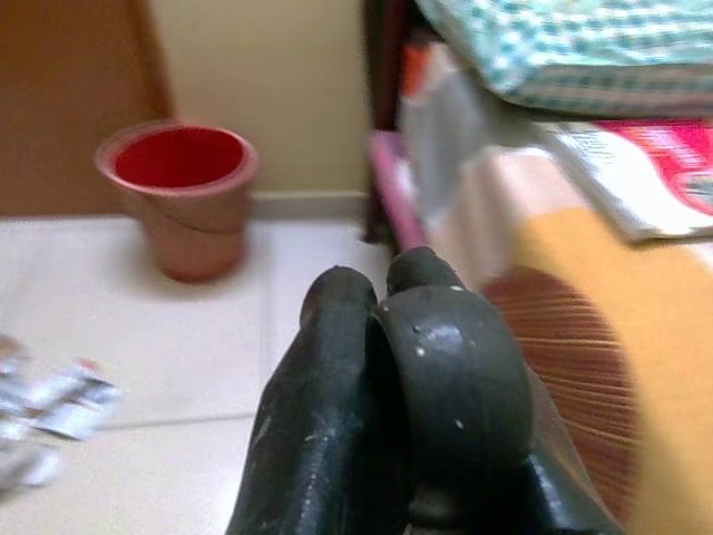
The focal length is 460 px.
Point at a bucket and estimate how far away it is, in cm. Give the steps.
Pixel: (152, 164)
Opposite edges: (154, 123), (240, 262)
Size in the image = √((240 - 154)² + (262 - 123)²) = 163 px
Real size ≈ 35.5 cm
Depth = focal length × real size / size in the image = 460 × 35.5 / 163 = 100.2 cm
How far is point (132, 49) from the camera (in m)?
0.914
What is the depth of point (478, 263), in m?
0.549
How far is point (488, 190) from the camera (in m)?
0.531
